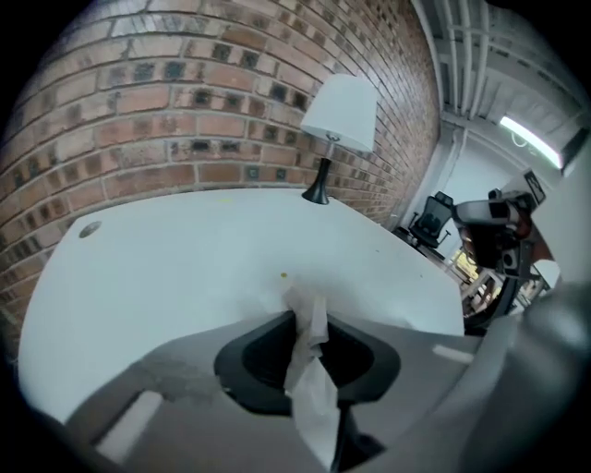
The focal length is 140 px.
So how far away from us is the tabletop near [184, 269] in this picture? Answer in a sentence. The depth is 138 millimeters.
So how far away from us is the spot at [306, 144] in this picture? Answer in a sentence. I'd estimate 428 millimeters.
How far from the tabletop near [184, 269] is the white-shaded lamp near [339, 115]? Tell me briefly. Around 410 millimeters.
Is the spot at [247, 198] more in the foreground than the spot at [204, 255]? No
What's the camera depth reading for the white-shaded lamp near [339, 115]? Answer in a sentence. It's about 249 millimeters away.
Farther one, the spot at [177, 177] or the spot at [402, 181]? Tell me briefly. The spot at [402, 181], I'd say.
